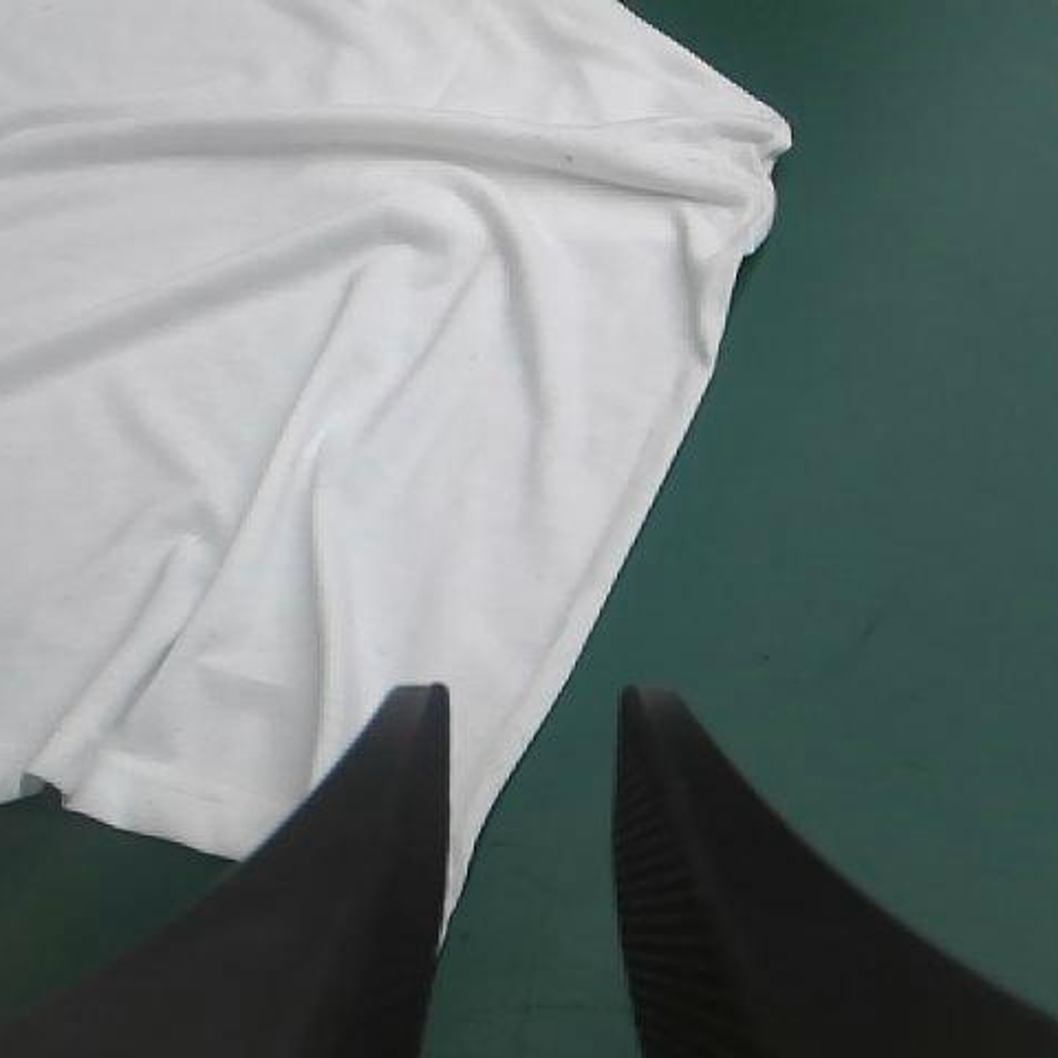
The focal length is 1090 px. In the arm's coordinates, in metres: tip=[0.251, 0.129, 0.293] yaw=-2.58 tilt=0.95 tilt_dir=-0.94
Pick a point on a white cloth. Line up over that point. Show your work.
White cloth: at (270, 336)
Spot straight below the gripper: (593, 1023)
Error right in the picture ≈ -0.123 m
Error up in the picture ≈ 0.248 m
Picture right, in the arm's axes = (cos(yaw), sin(yaw)) = (cos(-2.58), sin(-2.58)) = (-0.846, -0.533)
Picture up, in the arm's axes = (-sin(yaw), cos(yaw)) = (0.533, -0.846)
Move = error right × picture right + error up × picture up = -0.123 × (-0.846, -0.533) + 0.248 × (0.533, -0.846) = (0.236, -0.144) m
New position = tip + move = (0.251, 0.129) + (0.236, -0.144) = (0.487, -0.015) m
Length of the move = √(0.236² + (-0.144)²) = 0.276 m
Lined up before the move (within 0.02 m)? 0.276 ≥ 0.02, so no
